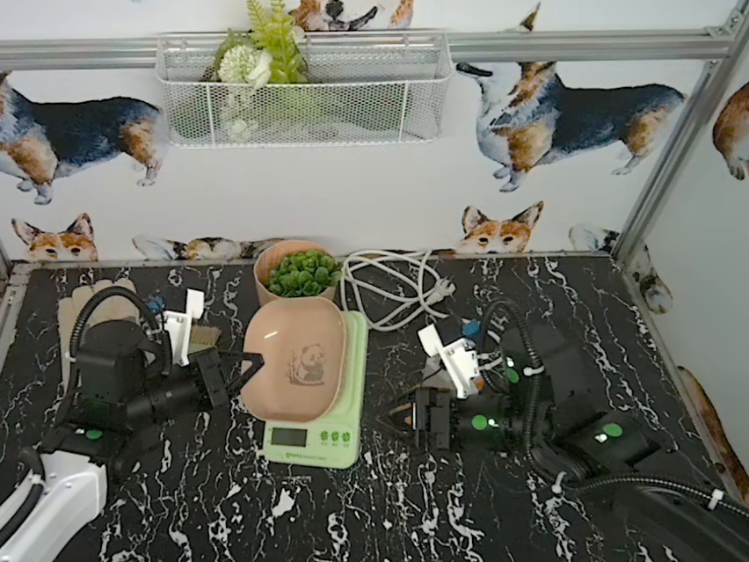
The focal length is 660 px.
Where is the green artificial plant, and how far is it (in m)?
(298, 276), 1.027 m
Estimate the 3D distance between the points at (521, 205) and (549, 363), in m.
0.693
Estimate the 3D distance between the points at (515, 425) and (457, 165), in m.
0.608
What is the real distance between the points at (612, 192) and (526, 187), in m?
0.156
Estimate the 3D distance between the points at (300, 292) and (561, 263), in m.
0.555
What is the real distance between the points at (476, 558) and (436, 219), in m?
0.609
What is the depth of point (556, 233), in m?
1.258
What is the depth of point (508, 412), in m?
0.659
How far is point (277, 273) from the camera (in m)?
1.054
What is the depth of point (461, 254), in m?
1.278
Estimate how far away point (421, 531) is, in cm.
90.6
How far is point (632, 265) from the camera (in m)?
1.265
